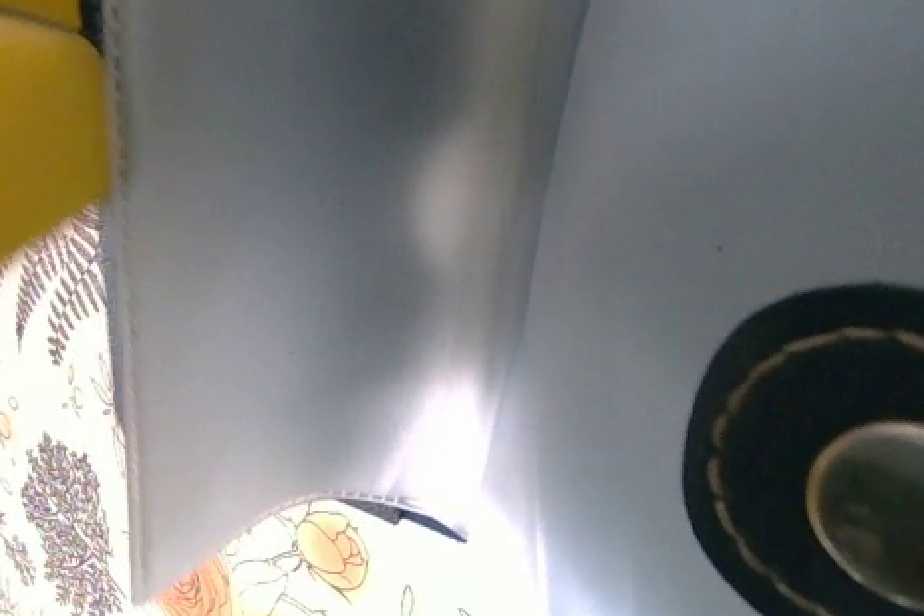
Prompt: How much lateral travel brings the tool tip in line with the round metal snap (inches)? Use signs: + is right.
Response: 2.1

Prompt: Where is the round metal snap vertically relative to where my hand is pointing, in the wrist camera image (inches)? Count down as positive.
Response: -0.7

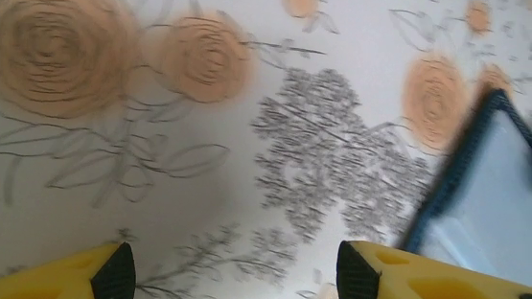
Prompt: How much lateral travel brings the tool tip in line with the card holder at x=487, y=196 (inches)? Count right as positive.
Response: 4.6

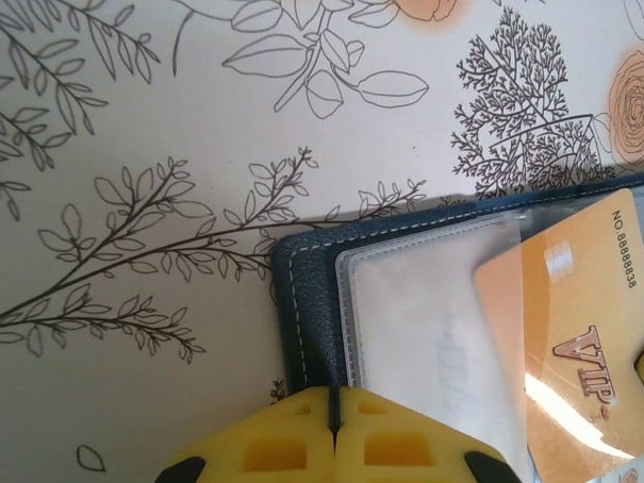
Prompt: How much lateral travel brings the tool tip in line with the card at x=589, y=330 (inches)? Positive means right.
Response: 3.0

